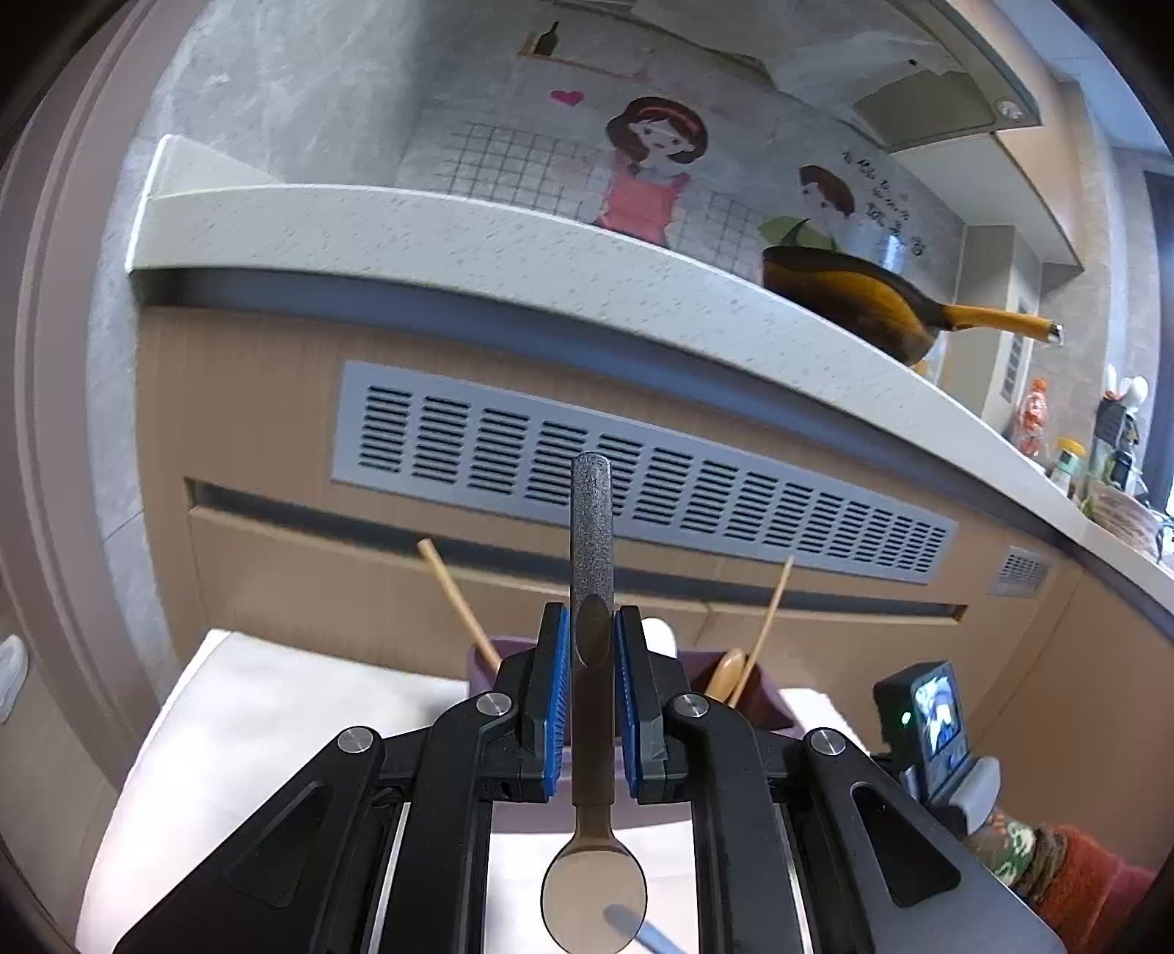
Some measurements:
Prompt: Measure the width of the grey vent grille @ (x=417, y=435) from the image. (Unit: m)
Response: 0.080

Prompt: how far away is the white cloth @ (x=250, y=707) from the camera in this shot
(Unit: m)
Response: 0.221

